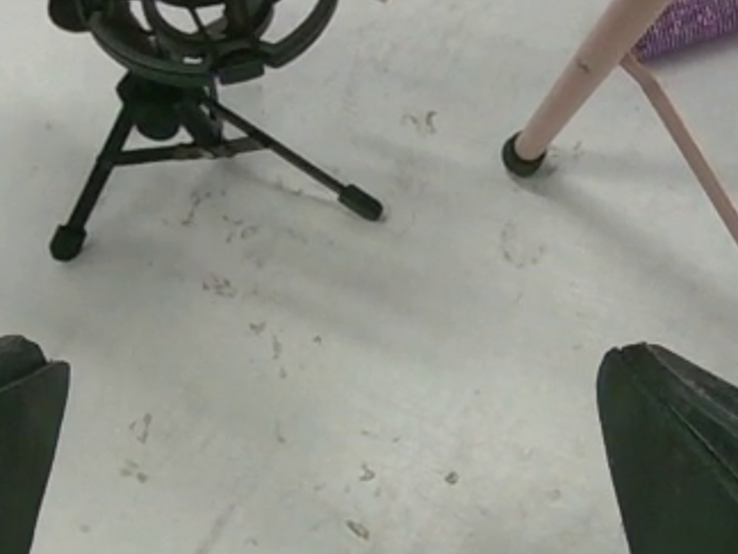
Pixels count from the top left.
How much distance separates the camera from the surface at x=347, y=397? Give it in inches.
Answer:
Around 17.8 inches
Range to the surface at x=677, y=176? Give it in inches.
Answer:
Around 17.9 inches
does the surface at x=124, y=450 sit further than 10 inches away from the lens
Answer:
Yes
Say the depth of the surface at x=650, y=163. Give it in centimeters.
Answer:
Around 46.0 centimeters
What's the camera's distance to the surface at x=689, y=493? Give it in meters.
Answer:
Around 0.116 meters
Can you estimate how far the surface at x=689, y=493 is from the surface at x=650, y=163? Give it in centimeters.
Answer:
Around 36.5 centimeters
